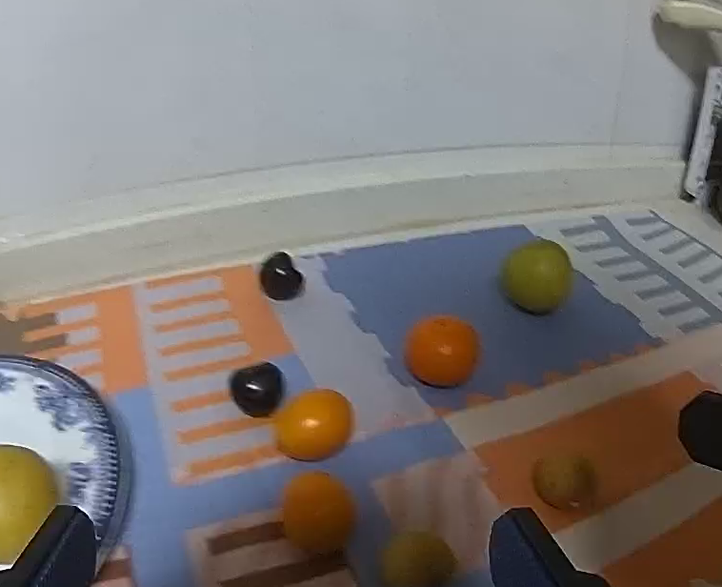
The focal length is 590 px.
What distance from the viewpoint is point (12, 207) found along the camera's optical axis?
35.6 centimetres

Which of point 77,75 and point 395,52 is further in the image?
point 395,52

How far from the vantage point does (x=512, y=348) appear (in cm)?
35.0

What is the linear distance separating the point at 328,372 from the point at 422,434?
68mm

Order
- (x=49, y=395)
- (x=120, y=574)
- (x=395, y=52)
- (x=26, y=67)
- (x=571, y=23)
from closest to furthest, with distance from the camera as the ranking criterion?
(x=120, y=574) → (x=49, y=395) → (x=26, y=67) → (x=395, y=52) → (x=571, y=23)

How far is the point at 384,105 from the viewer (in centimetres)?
44.2

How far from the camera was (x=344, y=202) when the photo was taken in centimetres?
45.2

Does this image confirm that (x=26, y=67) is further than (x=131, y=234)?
No

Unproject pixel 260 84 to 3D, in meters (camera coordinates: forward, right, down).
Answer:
(0.393, -0.068, -0.150)

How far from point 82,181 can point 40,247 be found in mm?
55

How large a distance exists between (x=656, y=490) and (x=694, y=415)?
158 mm

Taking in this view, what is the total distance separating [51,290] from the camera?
1.253 ft

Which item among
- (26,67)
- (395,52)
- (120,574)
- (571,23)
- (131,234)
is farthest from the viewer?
(571,23)

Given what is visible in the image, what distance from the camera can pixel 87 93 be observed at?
0.345 metres

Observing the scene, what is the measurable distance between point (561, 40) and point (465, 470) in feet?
1.306

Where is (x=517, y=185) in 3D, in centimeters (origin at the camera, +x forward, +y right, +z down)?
(51.3, 14.3, -9.9)

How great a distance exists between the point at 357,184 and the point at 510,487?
27.3 centimetres

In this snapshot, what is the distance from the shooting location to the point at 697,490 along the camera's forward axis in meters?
0.253

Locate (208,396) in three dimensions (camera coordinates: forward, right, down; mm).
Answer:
(299, -81, 54)

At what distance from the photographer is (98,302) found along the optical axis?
0.366 meters

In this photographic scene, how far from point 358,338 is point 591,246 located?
25.1 centimetres

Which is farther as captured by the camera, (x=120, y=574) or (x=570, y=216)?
(x=570, y=216)

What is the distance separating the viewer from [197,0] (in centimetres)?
34.5
